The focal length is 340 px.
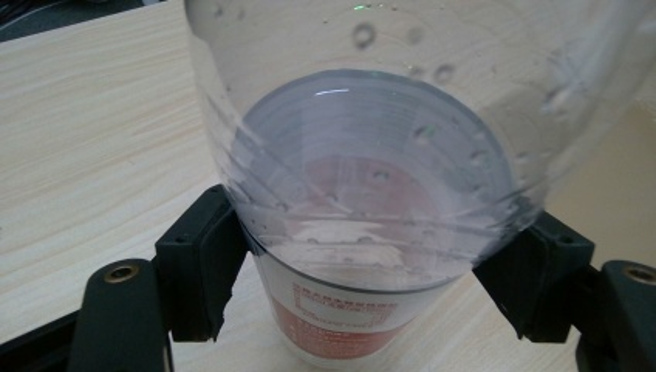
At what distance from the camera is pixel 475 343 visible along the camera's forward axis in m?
0.17

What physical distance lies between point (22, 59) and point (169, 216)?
0.744 feet

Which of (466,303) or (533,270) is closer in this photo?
(533,270)

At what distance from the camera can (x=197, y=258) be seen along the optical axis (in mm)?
68

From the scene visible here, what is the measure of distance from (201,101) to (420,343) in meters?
0.21

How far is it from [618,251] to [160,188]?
29.1cm

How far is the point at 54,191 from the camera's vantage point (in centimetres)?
21.5

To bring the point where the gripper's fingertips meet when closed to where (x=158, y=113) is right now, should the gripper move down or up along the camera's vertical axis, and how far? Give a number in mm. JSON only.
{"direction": "up", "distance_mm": 63}

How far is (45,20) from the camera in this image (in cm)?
138.8

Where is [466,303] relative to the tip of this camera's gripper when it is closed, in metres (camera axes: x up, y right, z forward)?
(-0.057, 0.067, 0.071)

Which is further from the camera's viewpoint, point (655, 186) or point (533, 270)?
point (655, 186)

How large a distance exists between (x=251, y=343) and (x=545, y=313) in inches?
5.49

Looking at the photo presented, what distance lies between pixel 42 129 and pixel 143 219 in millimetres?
121

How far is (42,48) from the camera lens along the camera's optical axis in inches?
11.81

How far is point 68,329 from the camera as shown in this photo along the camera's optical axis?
60 millimetres

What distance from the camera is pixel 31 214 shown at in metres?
0.20

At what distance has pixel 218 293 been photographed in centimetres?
7.6

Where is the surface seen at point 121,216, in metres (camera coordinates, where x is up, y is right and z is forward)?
(-0.018, -0.128, 0.207)

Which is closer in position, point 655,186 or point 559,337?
point 559,337

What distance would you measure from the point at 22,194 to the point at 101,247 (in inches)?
2.83

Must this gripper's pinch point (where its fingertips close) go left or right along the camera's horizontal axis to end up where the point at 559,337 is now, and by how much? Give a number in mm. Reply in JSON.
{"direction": "right", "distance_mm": 41}

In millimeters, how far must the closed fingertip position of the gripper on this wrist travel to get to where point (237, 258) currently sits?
44

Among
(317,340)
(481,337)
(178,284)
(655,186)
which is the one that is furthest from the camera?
(655,186)

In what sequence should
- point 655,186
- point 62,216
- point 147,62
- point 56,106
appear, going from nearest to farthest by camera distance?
point 62,216 < point 655,186 < point 56,106 < point 147,62

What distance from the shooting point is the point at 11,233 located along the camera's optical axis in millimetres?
197

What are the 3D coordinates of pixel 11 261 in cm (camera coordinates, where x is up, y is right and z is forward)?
(-4.2, -17.8, 18.8)

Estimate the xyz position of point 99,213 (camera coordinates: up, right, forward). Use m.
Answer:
(-0.017, -0.142, 0.207)
